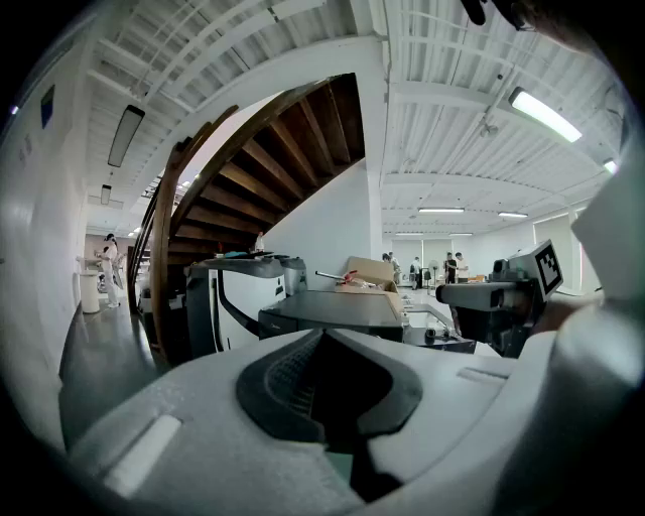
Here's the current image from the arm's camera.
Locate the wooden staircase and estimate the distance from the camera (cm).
252,172, 139 centimeters

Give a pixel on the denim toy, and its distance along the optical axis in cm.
I don't see the denim toy anywhere in the frame.

